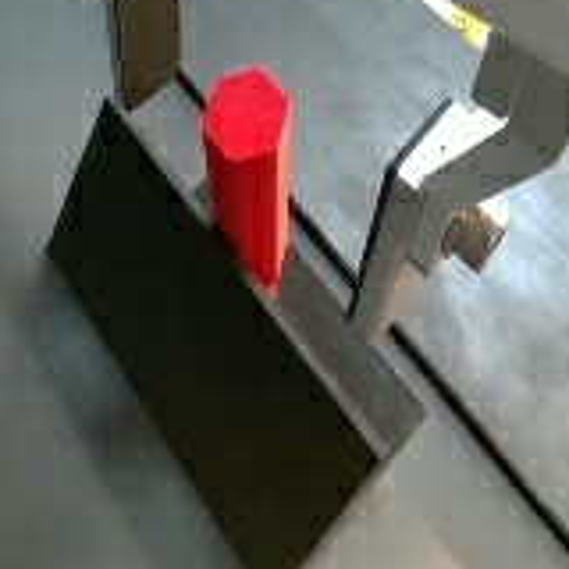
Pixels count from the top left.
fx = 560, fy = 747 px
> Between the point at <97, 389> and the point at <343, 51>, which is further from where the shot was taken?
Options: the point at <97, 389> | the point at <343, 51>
the point at <343, 51>
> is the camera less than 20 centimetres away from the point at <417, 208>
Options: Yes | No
Yes
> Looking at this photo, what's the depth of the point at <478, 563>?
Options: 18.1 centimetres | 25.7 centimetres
25.7 centimetres
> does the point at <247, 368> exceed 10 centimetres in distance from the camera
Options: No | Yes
Yes
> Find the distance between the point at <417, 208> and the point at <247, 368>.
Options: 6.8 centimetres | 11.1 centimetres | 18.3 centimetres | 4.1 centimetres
6.8 centimetres
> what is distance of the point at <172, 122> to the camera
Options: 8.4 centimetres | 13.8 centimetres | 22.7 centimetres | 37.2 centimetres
37.2 centimetres
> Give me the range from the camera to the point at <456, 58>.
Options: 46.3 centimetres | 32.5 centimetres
46.3 centimetres
